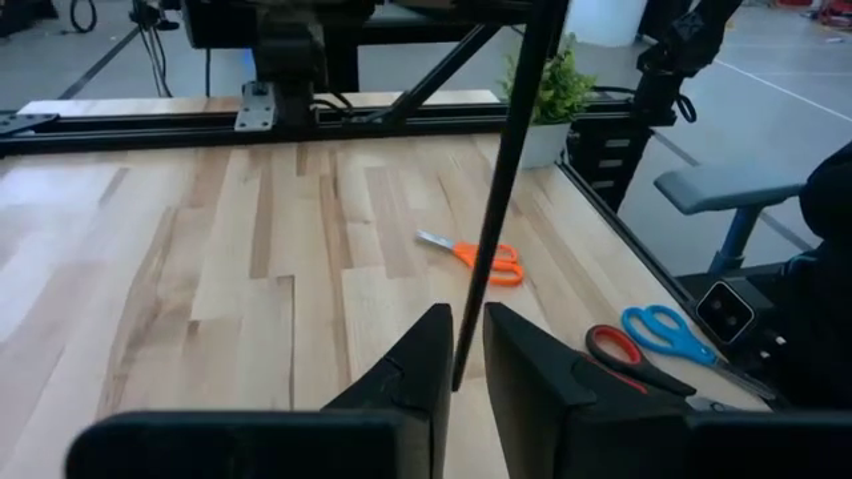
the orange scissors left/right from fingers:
7.0 centimetres right
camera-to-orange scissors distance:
43.8 centimetres
